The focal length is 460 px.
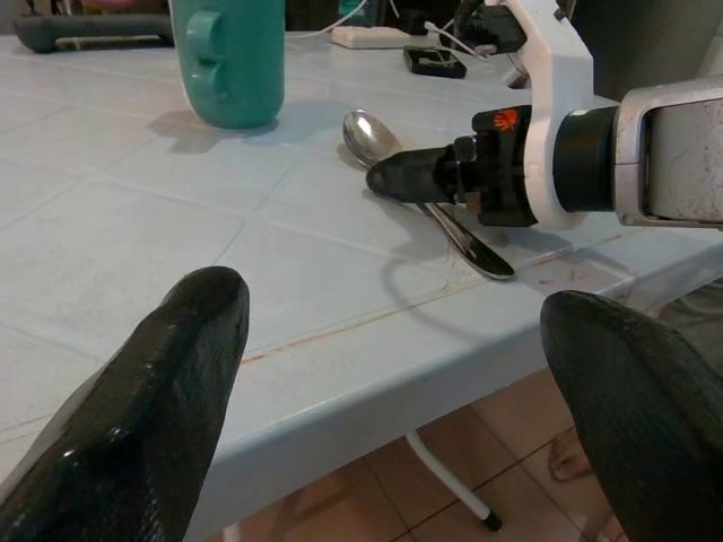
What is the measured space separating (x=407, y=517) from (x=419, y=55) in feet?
2.54

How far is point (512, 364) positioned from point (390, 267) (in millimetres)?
73

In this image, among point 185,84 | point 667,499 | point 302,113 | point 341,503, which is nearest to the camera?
point 667,499

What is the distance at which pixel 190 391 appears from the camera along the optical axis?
0.223 feet

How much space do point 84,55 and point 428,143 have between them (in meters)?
0.44

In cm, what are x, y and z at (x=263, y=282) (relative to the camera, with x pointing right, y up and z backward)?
(-4.6, -0.4, -20.7)

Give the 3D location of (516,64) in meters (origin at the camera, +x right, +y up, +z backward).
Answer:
(0.069, 0.096, -0.211)

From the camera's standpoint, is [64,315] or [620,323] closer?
[620,323]

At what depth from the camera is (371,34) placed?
72.4 cm

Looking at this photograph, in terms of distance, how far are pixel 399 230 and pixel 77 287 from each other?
0.15 m

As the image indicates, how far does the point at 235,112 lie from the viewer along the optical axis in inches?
13.28

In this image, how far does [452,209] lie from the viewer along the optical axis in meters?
0.28

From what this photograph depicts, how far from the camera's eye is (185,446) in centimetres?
6.8

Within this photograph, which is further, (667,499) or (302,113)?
(302,113)

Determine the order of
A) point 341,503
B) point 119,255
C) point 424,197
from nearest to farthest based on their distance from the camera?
point 119,255, point 424,197, point 341,503

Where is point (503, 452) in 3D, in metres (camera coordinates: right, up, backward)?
(0.271, -0.355, -0.915)

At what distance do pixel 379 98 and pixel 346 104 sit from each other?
4.6 cm

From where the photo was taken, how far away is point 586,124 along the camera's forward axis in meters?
0.20

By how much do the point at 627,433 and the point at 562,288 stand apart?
165 millimetres

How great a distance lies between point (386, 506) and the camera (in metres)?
0.84

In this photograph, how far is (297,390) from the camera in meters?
0.16

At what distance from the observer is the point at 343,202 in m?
0.28

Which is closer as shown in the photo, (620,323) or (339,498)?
(620,323)
